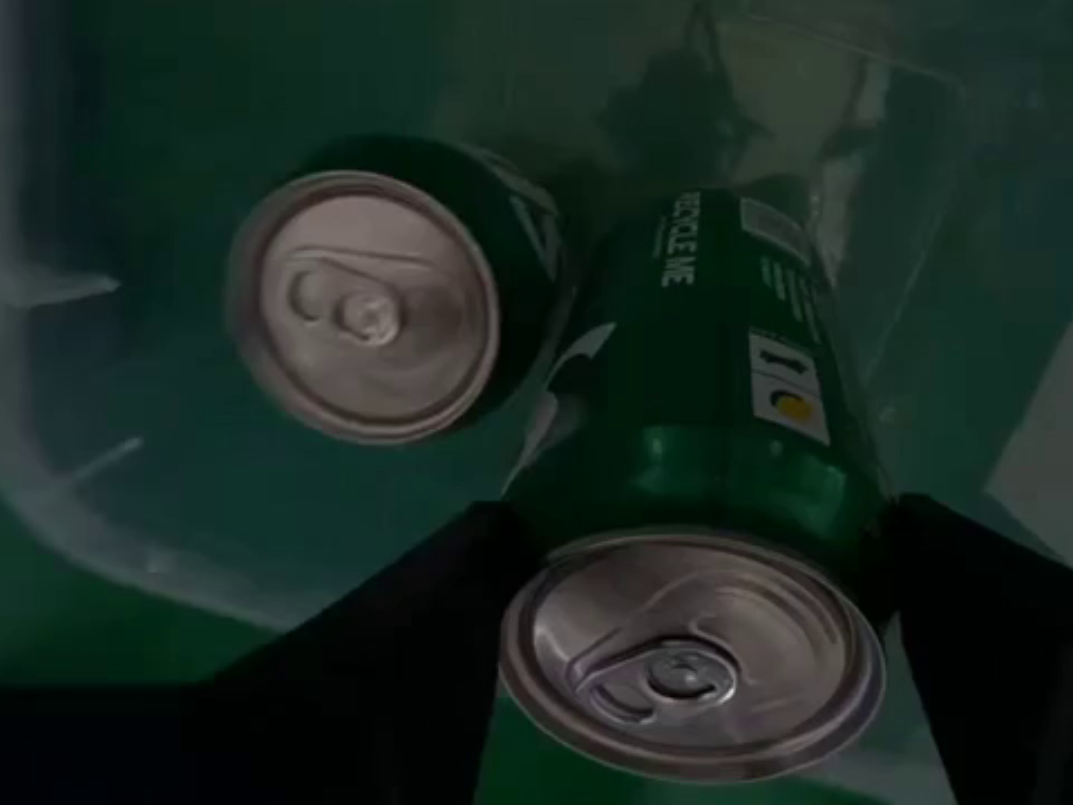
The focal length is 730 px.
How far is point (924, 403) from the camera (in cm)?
26.0
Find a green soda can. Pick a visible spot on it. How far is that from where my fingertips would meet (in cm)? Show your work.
Where the fingertips would meet: at (680, 537), depth ~ 11.0 cm
Green soda can: at (700, 484), depth ~ 9.2 cm
Forward = object depth - fingertip depth = 9.2 - 11.0 = -1.8 cm
Right of the fingertips ~ 0.1 cm
Down from the fingertips ~ -1.0 cm
Straight-line distance = sqrt(forward**2 + right**2 + down**2) = sqrt((-1.8)**2 + 0.1**2 + (-1.0)**2) = 2.1 cm
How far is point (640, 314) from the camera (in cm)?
12.2
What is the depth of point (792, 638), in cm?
9.5
